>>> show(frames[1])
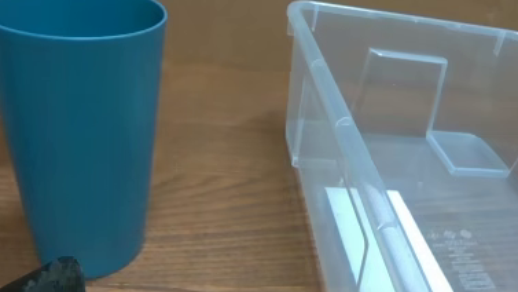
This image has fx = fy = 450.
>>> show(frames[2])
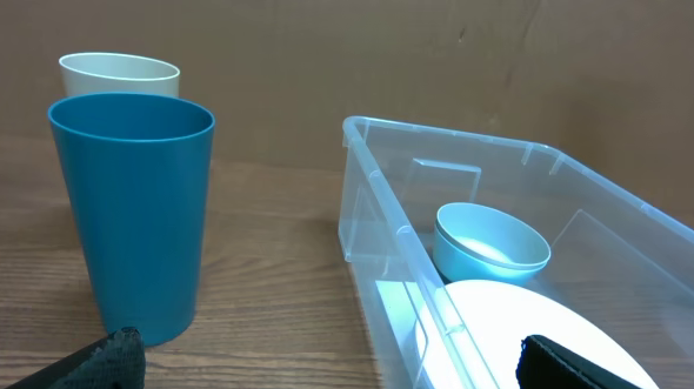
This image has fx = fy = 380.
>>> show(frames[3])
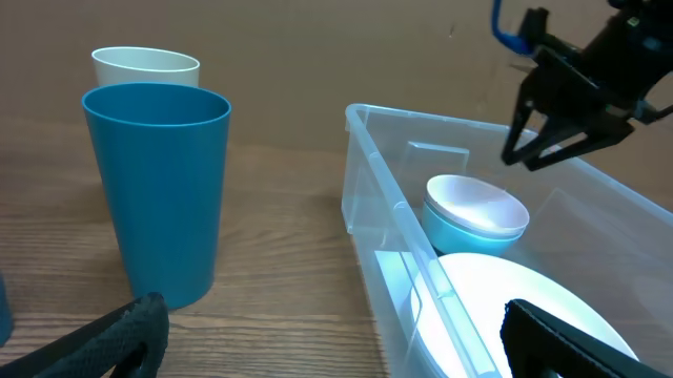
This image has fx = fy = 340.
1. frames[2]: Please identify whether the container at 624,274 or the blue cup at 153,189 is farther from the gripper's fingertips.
the container
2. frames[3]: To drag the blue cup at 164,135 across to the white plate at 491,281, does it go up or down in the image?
down
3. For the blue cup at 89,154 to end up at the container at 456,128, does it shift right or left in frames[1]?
right
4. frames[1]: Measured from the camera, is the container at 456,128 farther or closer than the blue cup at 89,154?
farther
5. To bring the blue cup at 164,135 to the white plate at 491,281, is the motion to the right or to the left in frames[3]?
right
